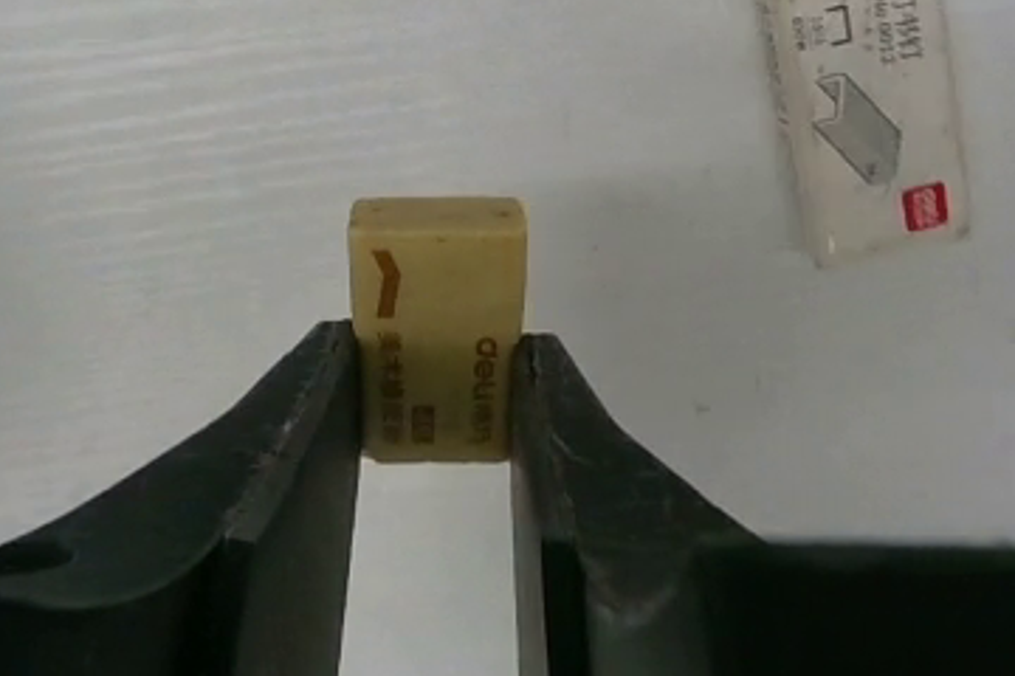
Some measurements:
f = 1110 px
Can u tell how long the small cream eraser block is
3.5 cm

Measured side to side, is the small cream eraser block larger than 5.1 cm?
no

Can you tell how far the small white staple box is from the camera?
20.0 cm

